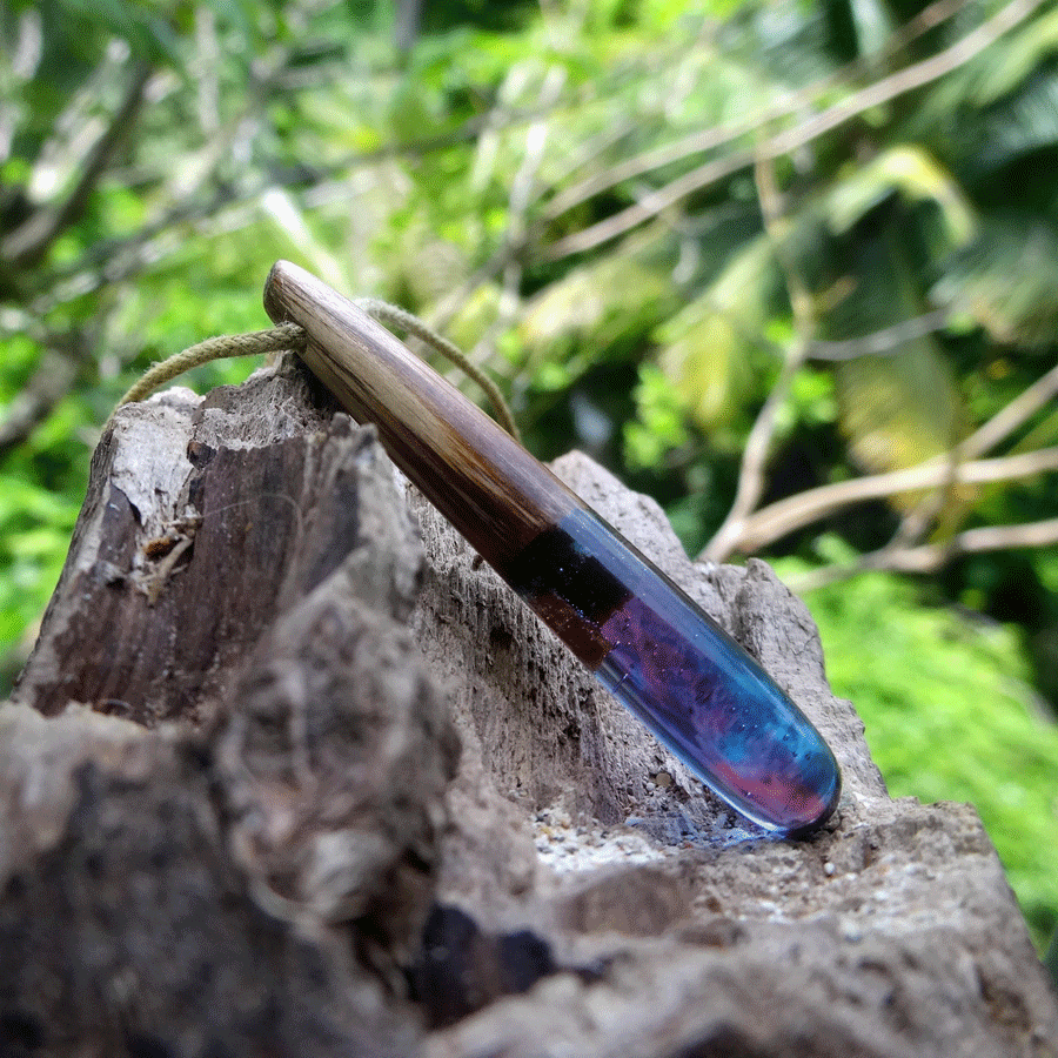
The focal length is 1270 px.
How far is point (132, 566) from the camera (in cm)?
9.1
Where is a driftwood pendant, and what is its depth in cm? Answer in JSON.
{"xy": [575, 567], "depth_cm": 9.4}
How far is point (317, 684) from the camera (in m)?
0.08
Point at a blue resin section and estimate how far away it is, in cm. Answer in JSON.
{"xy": [680, 673], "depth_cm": 9.3}
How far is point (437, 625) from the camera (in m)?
0.10
